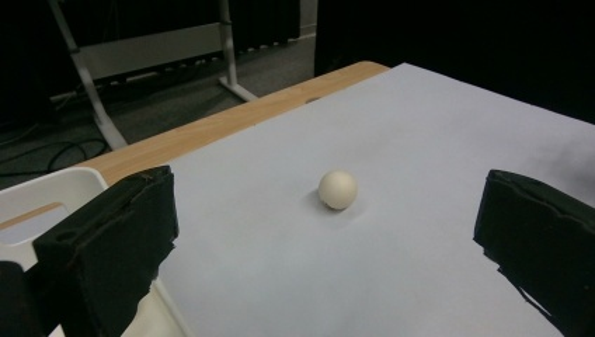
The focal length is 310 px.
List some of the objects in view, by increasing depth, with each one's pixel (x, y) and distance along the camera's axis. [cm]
white plastic bin: [73, 187], 21.9 cm
white ball: [338, 190], 30.0 cm
metal stand: [80, 58], 135.6 cm

